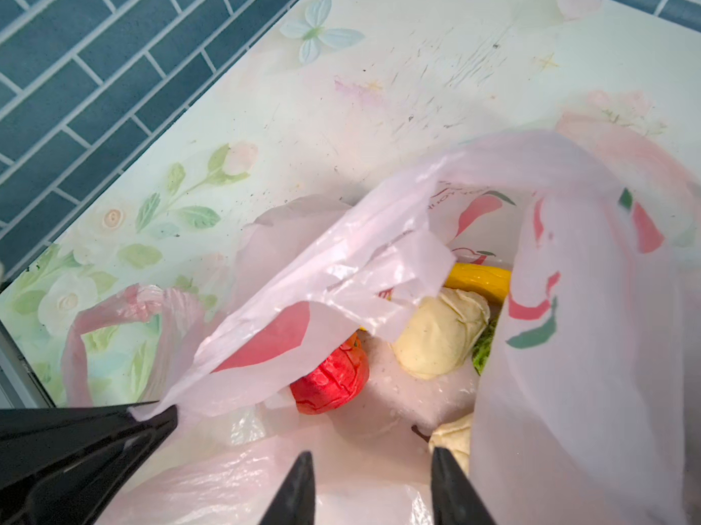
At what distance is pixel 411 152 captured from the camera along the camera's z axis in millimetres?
380

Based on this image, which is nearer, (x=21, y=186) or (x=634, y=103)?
(x=634, y=103)

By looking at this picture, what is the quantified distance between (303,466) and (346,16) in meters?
0.534

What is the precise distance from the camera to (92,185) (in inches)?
18.37

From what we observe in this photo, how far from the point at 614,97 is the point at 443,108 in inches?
7.14

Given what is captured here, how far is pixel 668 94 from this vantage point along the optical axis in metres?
0.347

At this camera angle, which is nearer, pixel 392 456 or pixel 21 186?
pixel 392 456

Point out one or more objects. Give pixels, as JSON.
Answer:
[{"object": "plastic bag", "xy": [569, 374]}]

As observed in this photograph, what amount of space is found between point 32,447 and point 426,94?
42.5 cm

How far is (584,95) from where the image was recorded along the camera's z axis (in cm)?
36.6

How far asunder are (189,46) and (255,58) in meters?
0.083

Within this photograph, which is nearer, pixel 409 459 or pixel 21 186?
pixel 409 459

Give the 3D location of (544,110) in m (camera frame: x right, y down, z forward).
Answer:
(0.216, -0.157, 0.369)

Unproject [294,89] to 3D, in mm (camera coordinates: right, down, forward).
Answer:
(-70, -206, 444)

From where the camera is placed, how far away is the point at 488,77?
1.306ft

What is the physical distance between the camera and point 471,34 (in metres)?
0.426

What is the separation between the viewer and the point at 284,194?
390 millimetres

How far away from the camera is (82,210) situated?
47.2 cm
